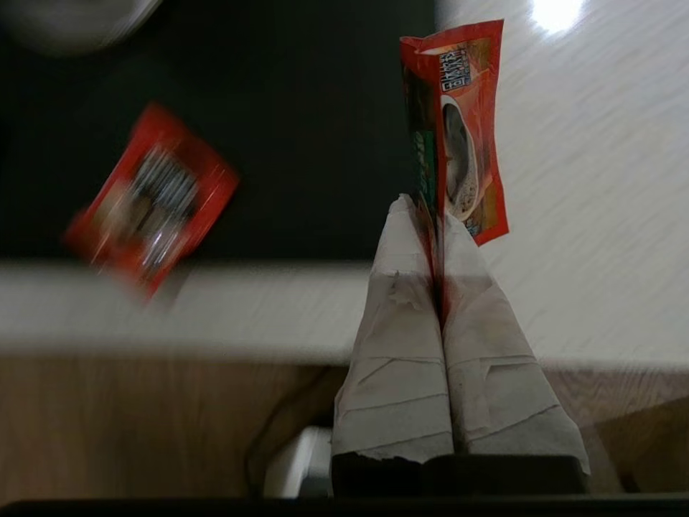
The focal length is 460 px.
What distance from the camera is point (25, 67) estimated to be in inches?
10.62

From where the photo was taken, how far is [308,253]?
9.44 inches

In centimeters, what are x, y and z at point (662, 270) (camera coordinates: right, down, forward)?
(14.1, 0.5, 19.1)

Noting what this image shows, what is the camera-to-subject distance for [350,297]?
23.7cm

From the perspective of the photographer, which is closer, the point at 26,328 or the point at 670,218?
the point at 670,218

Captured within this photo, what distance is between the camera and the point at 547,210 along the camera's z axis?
0.203 metres

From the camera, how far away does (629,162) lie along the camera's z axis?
0.190 m

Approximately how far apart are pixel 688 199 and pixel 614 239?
0.034 meters

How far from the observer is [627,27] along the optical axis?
183 millimetres

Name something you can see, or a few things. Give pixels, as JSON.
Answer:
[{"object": "long red sachet", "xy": [463, 130]}]

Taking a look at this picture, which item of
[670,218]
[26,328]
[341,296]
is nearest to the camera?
[670,218]

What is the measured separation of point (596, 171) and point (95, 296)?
278mm

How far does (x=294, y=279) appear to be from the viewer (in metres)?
0.245

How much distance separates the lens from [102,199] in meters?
0.260

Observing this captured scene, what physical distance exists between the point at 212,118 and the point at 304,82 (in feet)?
0.173

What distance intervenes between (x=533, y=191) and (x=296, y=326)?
137mm

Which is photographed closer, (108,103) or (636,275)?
(636,275)

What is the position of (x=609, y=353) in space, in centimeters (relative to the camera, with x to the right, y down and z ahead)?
(12.3, 4.4, 20.2)
